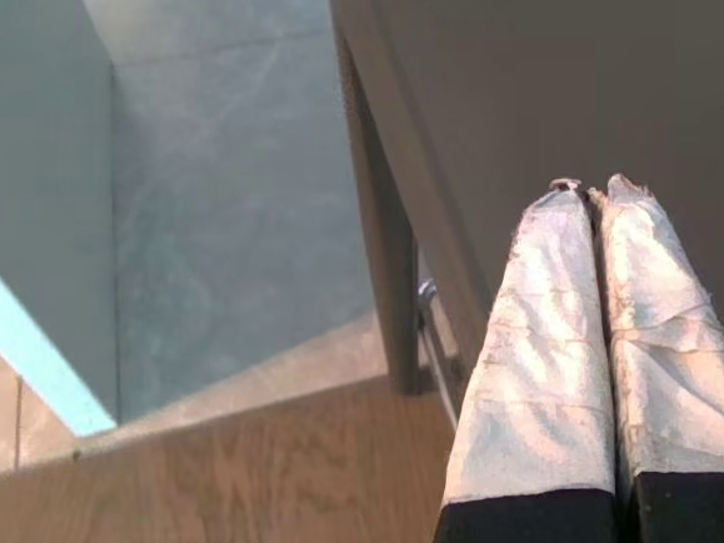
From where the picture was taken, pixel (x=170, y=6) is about 53.4 inches away.
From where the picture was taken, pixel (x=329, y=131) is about 45.8 inches away.
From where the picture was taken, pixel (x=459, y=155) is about 12.1 inches away.
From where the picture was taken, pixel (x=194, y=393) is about 36.9 inches away.
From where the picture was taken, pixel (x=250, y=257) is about 41.1 inches away.
